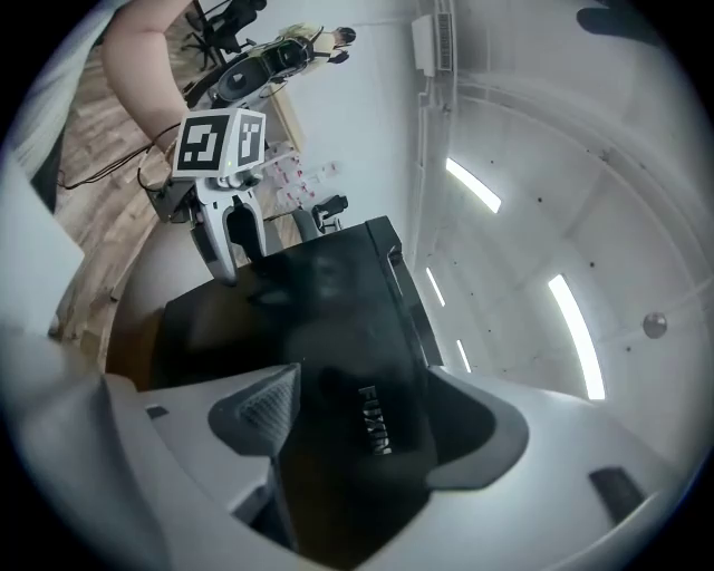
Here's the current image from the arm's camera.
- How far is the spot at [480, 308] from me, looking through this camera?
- 3834mm
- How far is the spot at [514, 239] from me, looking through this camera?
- 2208mm
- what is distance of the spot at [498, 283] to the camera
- 2963mm
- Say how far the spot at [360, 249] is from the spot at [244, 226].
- 174mm
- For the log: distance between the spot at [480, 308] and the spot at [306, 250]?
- 4858mm
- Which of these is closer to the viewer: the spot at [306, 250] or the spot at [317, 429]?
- The spot at [317, 429]
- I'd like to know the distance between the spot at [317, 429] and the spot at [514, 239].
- 3485mm
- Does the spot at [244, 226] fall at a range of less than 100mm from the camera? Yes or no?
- No
